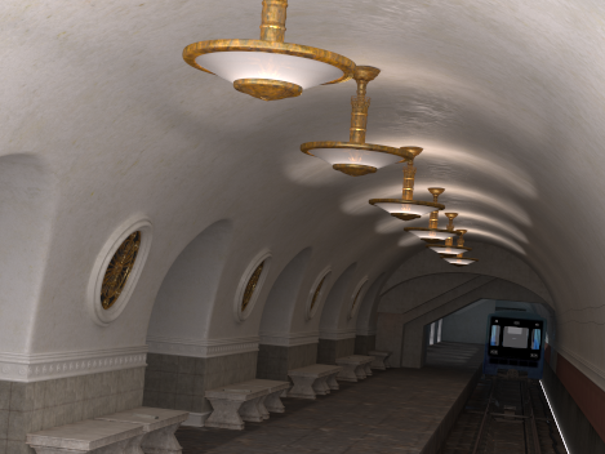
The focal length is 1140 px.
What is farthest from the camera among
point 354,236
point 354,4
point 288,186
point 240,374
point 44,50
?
point 354,236

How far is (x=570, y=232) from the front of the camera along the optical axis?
15.0m

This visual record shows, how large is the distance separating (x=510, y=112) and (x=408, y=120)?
9.15ft

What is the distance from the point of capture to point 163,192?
1188 centimetres

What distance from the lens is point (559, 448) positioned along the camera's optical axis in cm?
2596

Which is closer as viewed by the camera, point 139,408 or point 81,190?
point 81,190

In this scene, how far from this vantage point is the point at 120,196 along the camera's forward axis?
10947mm

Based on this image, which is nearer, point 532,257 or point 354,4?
point 354,4

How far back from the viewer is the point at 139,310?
42.6ft

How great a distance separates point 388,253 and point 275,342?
8.29 meters

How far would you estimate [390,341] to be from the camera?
117 feet

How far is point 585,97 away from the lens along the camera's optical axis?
747 centimetres

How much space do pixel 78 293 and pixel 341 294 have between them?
16989 millimetres

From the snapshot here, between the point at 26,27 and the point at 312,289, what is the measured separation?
1612cm

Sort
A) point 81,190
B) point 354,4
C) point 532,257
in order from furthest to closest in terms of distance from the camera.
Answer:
point 532,257, point 81,190, point 354,4

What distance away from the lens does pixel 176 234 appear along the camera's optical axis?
13.2m

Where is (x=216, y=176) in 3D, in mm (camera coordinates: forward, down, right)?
(12843, -563, -962)

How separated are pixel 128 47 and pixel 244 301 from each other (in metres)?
9.71

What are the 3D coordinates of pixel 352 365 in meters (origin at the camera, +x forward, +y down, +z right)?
(27.78, 3.39, 1.23)

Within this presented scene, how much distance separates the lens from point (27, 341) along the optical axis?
10199 millimetres

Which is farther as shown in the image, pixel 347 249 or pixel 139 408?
pixel 347 249

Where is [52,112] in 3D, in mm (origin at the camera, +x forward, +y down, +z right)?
(8522, -834, -1839)

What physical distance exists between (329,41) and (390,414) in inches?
465
